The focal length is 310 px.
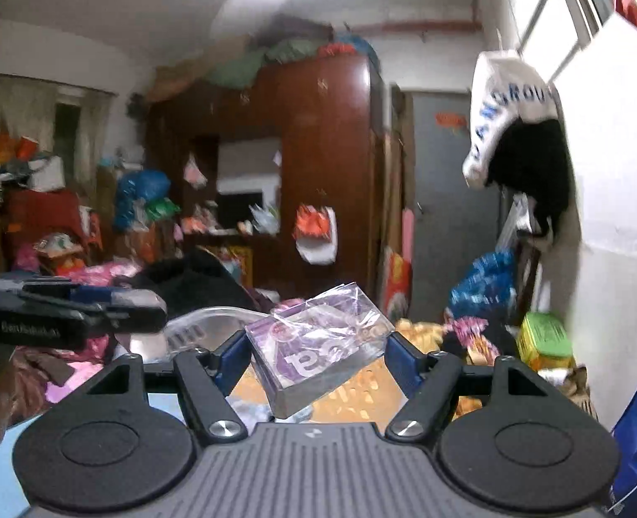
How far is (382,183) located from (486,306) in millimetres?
1573

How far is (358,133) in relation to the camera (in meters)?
2.31

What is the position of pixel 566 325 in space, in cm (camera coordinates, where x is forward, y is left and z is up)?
(87.6, -93.3, -24.4)

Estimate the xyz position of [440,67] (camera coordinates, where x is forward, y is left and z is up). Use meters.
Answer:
(2.435, -1.179, 1.863)

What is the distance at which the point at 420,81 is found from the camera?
2535mm

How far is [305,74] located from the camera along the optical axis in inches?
93.47

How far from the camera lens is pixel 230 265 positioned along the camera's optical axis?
2.64 metres

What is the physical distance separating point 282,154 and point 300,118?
348 millimetres

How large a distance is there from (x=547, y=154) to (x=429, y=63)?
2.16 meters

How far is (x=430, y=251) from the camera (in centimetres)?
252.7

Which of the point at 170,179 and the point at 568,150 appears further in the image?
the point at 170,179

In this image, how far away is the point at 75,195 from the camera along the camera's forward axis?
2.54m

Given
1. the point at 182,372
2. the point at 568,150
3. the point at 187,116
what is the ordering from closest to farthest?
1. the point at 182,372
2. the point at 568,150
3. the point at 187,116

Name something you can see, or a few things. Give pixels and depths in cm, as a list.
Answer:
- dark wardrobe [322,173]: 247.3 cm

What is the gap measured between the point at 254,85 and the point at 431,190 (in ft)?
6.13

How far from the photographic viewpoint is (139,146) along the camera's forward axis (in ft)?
10.79

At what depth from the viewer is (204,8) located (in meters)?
2.35

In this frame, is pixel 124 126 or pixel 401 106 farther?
pixel 124 126
